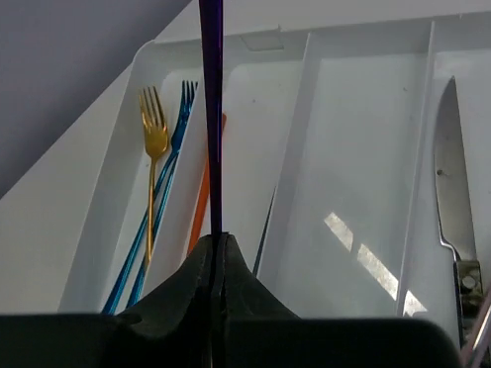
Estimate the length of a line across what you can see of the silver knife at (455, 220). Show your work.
True span ≈ 13.7 cm
Edges: (440, 102), (470, 329)
Span in the image = √((470 - 440)² + (329 - 102)²) = 229 px
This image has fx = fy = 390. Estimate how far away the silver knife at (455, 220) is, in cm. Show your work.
Depth = focal length · true span / span in the image = 390 · 13.7 / 229 = 23.3 cm
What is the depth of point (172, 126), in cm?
35.1
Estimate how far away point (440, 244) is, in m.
0.225
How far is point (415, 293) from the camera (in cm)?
22.2
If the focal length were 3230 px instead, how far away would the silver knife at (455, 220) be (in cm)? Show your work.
Depth = focal length · true span / span in the image = 3230 · 13.7 / 229 = 193.2 cm
